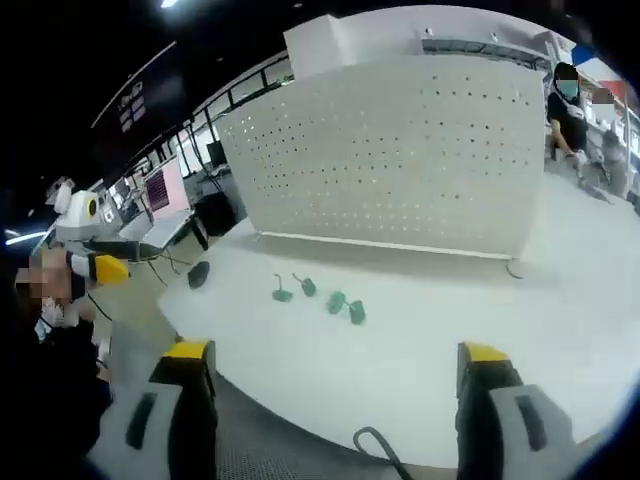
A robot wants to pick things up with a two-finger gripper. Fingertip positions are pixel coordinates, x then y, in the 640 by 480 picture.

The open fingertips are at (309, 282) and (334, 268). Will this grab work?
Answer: No

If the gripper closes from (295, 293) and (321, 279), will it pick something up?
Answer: Yes

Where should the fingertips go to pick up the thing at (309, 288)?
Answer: [[299, 291], [317, 281]]

